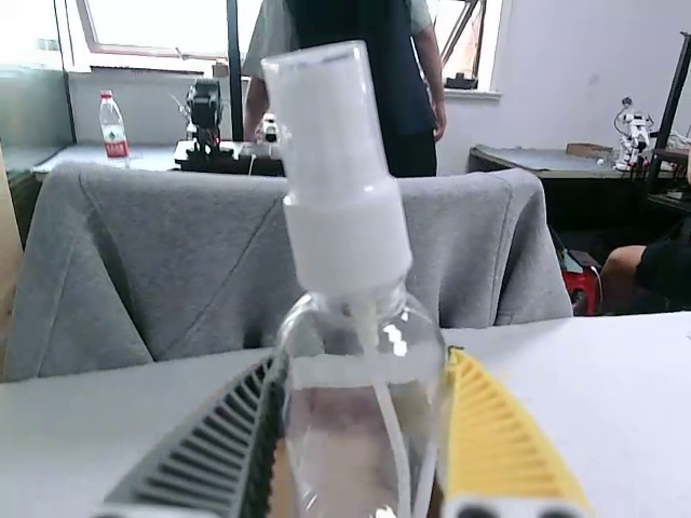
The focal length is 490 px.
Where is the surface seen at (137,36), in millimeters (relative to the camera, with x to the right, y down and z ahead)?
(-732, -782, 1710)

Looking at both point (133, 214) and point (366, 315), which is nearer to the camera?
point (366, 315)

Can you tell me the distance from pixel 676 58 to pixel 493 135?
0.88 meters

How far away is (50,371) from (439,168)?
76.92 inches

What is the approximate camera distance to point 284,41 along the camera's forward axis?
1118 millimetres

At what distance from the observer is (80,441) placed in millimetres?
383

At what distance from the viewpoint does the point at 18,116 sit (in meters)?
1.22

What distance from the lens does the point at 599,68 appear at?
2.14 meters

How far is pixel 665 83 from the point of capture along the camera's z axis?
219.4cm

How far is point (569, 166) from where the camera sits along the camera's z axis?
6.044 feet

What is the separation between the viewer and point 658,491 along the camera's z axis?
13.84 inches

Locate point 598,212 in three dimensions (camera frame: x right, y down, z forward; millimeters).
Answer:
(974, -185, 1894)

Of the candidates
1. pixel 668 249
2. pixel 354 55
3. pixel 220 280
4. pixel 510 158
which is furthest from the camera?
pixel 510 158

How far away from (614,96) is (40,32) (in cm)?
221.7

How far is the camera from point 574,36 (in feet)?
6.83

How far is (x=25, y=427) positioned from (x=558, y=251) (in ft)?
5.27

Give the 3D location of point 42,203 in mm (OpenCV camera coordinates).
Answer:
(-264, -49, 425)

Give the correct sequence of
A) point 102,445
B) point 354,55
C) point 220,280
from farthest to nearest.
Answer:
point 220,280
point 102,445
point 354,55

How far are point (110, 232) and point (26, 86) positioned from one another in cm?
111.4

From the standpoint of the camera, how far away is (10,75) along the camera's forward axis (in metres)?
1.17

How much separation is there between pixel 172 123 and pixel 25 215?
656 millimetres

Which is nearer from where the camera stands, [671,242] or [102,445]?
[102,445]

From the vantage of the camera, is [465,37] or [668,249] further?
[465,37]
